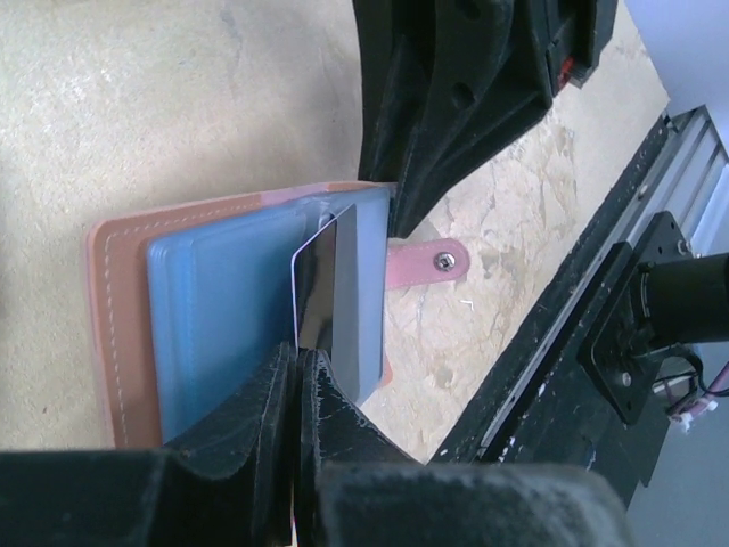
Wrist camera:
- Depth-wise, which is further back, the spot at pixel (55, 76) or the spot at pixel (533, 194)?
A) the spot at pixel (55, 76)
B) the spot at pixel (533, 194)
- B
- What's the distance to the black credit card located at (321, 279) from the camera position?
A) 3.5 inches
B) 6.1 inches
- B
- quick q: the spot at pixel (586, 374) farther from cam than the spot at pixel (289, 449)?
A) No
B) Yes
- B
